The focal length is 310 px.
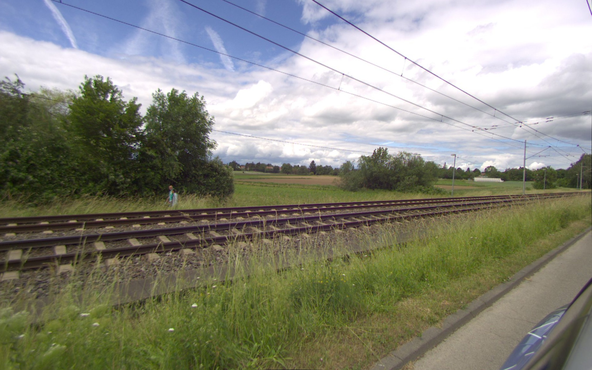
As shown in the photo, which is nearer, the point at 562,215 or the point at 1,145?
the point at 562,215

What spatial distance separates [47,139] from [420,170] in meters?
62.0

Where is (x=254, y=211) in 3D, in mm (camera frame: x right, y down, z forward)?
(-1581, 1198, 12913)

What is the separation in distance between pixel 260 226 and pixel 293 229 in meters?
1.47

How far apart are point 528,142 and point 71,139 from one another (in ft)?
196

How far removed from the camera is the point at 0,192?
1438cm

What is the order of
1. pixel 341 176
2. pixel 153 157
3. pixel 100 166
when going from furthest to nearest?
1. pixel 341 176
2. pixel 153 157
3. pixel 100 166

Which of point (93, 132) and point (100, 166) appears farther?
point (93, 132)

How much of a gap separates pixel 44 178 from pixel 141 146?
502 centimetres

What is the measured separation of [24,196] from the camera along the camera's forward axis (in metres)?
15.1

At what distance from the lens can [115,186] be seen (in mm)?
17716

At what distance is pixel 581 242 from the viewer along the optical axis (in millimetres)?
8126

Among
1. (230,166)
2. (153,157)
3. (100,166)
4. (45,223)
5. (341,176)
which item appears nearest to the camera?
(45,223)

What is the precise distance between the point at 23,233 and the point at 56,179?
10.9 meters

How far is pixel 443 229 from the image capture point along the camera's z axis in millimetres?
7416

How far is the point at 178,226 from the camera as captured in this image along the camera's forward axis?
8344 mm

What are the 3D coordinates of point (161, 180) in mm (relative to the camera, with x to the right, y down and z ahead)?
(-8158, -72, 19140)

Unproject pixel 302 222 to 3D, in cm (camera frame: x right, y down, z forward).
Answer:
(33, 131, 1017)

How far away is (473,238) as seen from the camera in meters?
7.40

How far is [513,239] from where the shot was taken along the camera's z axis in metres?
7.01

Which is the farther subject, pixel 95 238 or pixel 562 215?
pixel 562 215

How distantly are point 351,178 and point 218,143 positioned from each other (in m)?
50.9

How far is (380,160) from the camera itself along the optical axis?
220 feet
